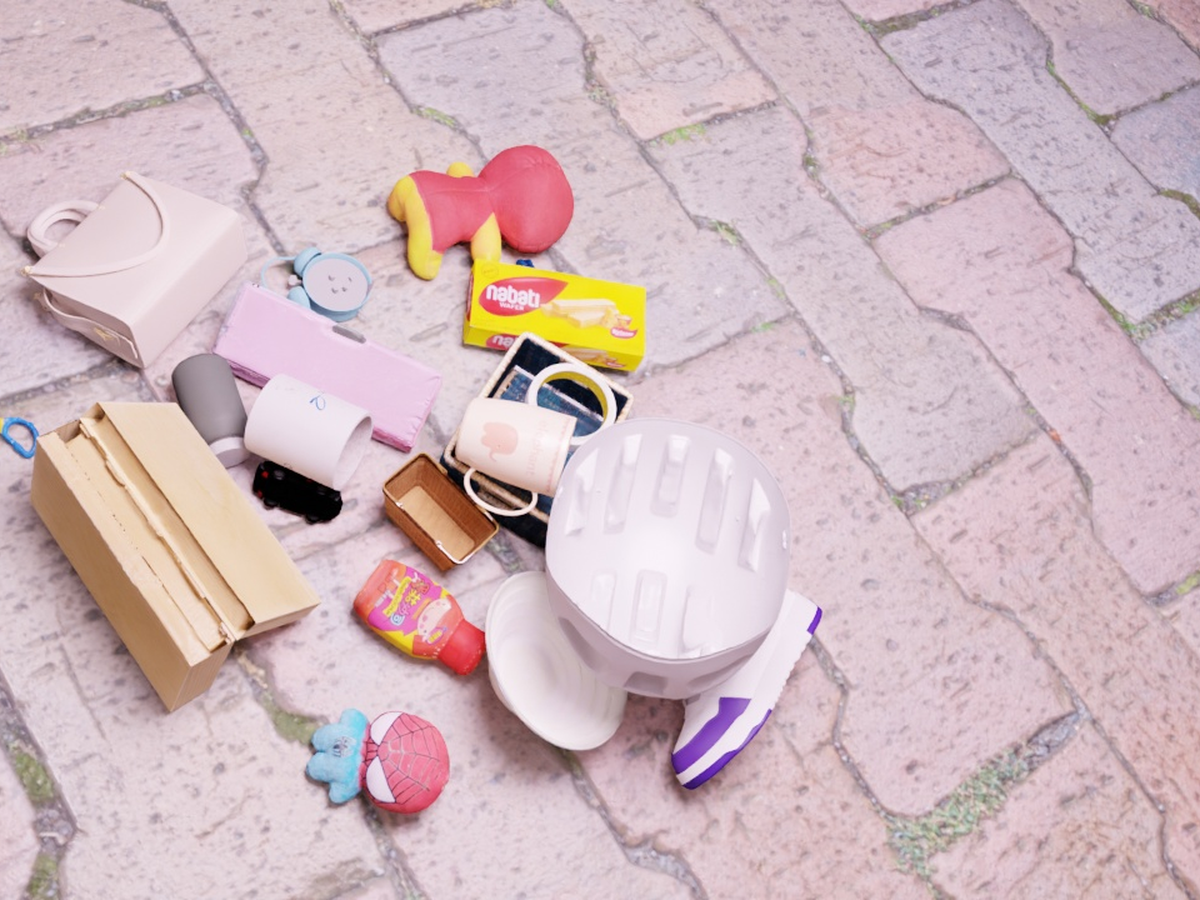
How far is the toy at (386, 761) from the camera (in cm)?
104.4
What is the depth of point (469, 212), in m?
1.266
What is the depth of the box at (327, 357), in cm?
118.8
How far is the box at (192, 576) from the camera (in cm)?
103.5
